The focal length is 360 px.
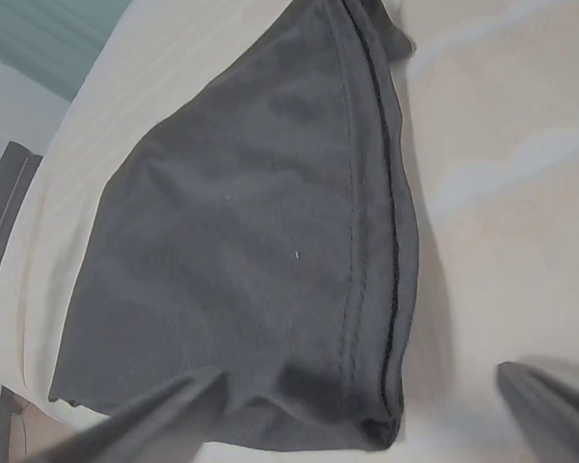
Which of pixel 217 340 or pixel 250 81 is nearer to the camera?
pixel 217 340

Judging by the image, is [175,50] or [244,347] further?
[175,50]

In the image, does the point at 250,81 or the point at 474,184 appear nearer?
the point at 474,184

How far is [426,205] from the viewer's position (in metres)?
0.130

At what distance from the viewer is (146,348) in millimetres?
216

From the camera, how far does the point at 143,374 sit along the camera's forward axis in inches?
8.28

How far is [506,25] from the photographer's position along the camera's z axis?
0.128m

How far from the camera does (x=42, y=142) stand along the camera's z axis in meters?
2.210

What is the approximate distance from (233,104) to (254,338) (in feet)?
0.479

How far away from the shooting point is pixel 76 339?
0.286 m

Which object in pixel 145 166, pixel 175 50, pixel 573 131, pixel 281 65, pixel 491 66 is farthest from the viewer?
pixel 175 50

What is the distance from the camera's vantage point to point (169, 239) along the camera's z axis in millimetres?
228

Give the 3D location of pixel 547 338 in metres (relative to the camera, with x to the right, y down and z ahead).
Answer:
(0.073, 0.033, 0.088)

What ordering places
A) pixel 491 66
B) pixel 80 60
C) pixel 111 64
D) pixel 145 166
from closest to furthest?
pixel 491 66, pixel 145 166, pixel 111 64, pixel 80 60

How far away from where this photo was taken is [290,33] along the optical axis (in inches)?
7.94

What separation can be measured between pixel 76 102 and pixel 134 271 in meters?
0.989

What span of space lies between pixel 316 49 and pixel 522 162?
0.131m

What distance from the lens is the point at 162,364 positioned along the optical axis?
0.658 ft

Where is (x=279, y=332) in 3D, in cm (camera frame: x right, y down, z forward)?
(-0.5, 4.2, 14.9)

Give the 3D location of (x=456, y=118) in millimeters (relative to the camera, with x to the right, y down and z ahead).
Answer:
(68, -46, 133)

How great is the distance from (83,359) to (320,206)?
0.240 metres

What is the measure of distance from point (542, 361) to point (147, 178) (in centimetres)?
27.9

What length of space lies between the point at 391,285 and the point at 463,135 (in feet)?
0.216
